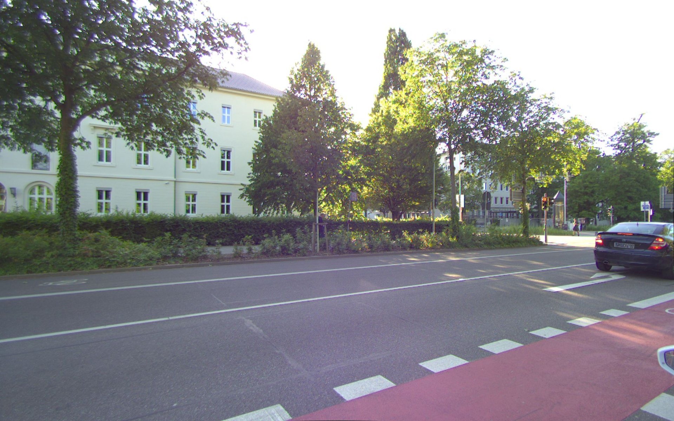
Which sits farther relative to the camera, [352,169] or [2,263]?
[352,169]

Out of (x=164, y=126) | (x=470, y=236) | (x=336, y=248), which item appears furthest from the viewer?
(x=470, y=236)

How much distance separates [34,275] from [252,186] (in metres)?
14.7

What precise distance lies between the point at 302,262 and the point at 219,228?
7918 mm

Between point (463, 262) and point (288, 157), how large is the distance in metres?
7.61

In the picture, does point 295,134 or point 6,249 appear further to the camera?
point 295,134

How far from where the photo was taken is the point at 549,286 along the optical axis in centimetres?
733

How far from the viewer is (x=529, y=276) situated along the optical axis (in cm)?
841

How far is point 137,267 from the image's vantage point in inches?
412

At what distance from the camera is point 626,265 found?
412 inches

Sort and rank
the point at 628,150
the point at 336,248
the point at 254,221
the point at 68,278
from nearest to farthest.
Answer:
1. the point at 68,278
2. the point at 336,248
3. the point at 254,221
4. the point at 628,150

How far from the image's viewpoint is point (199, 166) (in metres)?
31.4

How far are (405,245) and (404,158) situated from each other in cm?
556

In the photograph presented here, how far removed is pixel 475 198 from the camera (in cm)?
6161

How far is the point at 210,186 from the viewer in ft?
105

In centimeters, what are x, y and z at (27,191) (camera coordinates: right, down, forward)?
(-2295, -151, 2546)

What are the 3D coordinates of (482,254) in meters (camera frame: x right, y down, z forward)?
(5.83, 1.61, 14.08)

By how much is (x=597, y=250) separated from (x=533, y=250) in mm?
6335

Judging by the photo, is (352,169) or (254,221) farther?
(352,169)

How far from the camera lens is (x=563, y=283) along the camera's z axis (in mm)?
7629

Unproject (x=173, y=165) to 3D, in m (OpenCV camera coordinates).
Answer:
(-14.59, -4.01, 30.32)

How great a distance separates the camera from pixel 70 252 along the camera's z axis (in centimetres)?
1019

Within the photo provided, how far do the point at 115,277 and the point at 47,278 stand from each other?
59.5 inches
